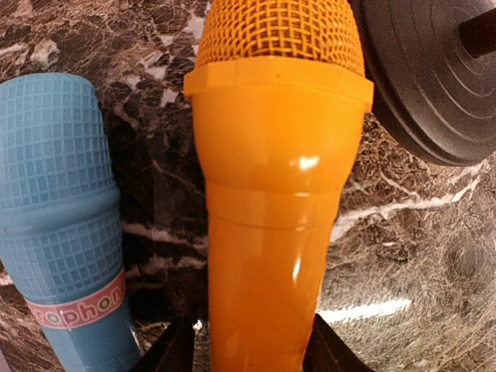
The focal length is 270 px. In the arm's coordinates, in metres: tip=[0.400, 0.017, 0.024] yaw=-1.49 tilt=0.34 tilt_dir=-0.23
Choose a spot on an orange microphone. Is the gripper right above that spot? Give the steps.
Orange microphone: pixel (280, 92)
Where the gripper would land: (247, 328)
Offset right in the picture ≈ 0.003 m
Offset up in the picture ≈ 0.075 m
Picture right, in the arm's axes = (cos(yaw), sin(yaw)) = (cos(-1.49), sin(-1.49)) = (0.081, -0.997)
Picture up, in the arm's axes = (-sin(yaw), cos(yaw)) = (0.997, 0.081)
Move = offset right × picture right + offset up × picture up = 0.003 × (0.081, -0.997) + 0.075 × (0.997, 0.081) = (0.075, 0.003) m
New position = tip + move = (0.400, 0.017) + (0.075, 0.003) = (0.475, 0.020) m
Distance to move = √(0.075² + 0.003²) = 0.075 m
Lined up (within 0.02 m)? 0.075 ≥ 0.02, so no
